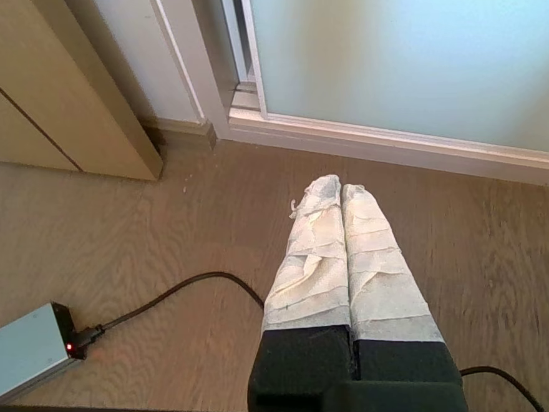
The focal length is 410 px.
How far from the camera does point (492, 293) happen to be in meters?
0.701

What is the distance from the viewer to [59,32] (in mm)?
487

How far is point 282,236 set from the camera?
2.521 feet

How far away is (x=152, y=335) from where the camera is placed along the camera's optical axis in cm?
71.9

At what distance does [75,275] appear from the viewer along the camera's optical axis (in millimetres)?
777

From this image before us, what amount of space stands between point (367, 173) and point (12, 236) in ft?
2.359

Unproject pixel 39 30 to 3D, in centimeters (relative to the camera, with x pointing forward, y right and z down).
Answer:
(47.9, -26.9, -20.2)

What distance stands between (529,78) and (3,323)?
3.187 feet

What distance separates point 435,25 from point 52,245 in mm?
771

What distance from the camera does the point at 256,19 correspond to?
58.8 cm

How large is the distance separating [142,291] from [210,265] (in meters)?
0.131

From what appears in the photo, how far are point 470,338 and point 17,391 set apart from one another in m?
0.754

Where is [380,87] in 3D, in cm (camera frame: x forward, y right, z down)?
(66.0, 17.8, -19.7)

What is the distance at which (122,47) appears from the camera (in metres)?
0.646

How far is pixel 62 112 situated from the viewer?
632 mm

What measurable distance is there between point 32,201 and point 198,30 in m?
0.515

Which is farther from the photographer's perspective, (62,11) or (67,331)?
(67,331)

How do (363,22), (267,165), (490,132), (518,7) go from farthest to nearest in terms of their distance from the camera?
1. (267,165)
2. (490,132)
3. (363,22)
4. (518,7)

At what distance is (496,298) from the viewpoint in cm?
69.7

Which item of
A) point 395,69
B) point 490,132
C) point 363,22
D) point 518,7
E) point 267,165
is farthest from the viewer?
point 267,165

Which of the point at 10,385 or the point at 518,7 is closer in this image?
the point at 518,7

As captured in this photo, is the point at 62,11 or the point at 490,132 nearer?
the point at 62,11

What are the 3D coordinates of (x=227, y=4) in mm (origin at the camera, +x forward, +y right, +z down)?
(691, -78, -342)
